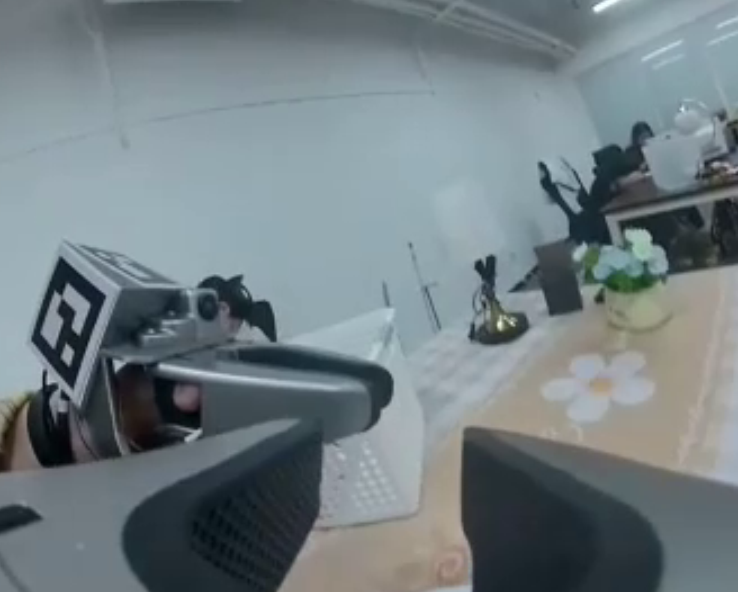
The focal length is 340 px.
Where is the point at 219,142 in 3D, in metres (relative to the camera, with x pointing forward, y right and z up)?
(1.712, -0.857, 0.839)

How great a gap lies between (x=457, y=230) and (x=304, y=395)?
62.2cm

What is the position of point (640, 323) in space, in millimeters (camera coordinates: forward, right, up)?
(505, 481, -62)

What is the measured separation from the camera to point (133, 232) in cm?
148.9

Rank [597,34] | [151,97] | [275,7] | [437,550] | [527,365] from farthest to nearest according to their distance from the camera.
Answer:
[597,34] > [275,7] > [151,97] > [527,365] > [437,550]

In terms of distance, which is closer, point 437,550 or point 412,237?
point 437,550

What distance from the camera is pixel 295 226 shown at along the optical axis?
6.407ft

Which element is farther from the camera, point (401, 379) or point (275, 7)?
point (275, 7)

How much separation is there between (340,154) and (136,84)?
131.5 centimetres

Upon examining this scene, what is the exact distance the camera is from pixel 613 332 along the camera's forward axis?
55.7 centimetres

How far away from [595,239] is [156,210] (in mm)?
3085

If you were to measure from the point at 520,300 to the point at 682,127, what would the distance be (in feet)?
4.081

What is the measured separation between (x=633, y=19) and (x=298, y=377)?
6.203 meters

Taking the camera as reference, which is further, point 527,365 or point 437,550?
point 527,365

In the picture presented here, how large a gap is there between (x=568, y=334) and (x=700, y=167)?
1428 millimetres

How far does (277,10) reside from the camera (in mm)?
1886

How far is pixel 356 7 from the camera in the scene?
7.450 ft

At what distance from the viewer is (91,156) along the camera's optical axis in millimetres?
1355

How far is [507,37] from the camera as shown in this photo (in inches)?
119.15

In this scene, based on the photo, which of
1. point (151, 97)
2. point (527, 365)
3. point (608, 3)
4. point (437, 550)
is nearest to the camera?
point (437, 550)

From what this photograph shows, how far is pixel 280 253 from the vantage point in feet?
6.217

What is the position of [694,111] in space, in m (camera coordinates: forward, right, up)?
(0.988, 1.454, 0.780)

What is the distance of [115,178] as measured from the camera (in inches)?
56.34
